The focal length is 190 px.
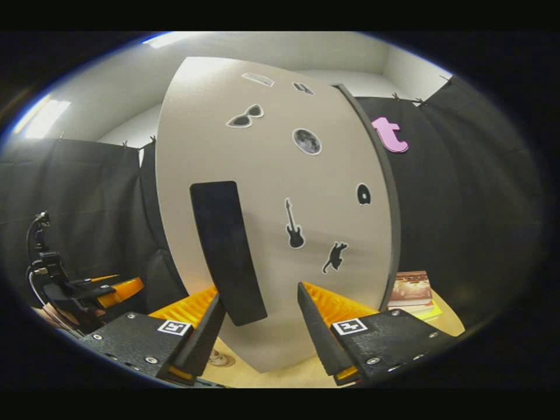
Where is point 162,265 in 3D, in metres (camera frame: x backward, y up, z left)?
(-0.829, -0.344, 0.640)

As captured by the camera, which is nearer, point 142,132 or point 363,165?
point 363,165

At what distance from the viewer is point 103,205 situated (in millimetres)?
740

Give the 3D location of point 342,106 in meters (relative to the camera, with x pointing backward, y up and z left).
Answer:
(-0.313, 0.241, -0.134)

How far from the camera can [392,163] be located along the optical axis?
840mm

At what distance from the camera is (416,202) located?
80.3cm

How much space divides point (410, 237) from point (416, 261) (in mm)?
167

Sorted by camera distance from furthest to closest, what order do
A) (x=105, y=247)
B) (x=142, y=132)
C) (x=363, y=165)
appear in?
1. (x=142, y=132)
2. (x=105, y=247)
3. (x=363, y=165)

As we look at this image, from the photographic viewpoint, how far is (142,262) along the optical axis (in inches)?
31.43

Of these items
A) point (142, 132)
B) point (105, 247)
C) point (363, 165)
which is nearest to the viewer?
point (363, 165)

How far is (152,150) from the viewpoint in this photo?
85.6 cm

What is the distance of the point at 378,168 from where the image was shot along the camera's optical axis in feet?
1.083

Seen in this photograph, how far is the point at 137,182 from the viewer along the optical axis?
0.823 m

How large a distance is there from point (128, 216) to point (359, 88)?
88.69 inches

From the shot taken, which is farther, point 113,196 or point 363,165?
point 113,196

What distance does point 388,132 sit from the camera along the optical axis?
83.6 cm

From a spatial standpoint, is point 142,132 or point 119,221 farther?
point 142,132

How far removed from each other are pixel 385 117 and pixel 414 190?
498 millimetres

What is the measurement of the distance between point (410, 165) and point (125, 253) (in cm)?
170.1

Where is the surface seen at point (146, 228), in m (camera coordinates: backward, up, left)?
(-0.816, -0.110, 0.721)

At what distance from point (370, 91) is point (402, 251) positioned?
5.468ft

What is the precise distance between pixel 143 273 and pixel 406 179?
157.9cm

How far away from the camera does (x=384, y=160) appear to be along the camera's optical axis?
0.327 m
